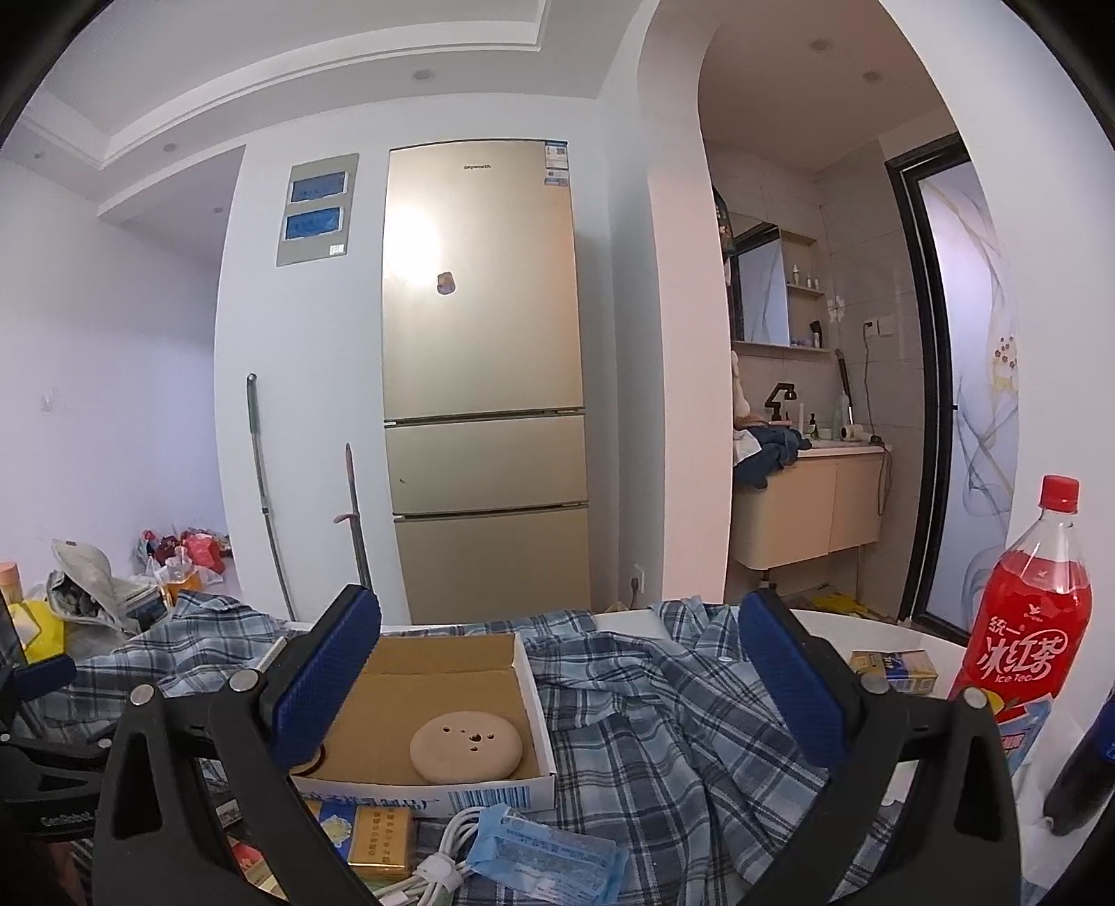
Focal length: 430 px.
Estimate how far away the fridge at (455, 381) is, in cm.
112.9
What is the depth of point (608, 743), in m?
0.276
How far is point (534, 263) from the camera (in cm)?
105.4
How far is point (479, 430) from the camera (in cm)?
108.9
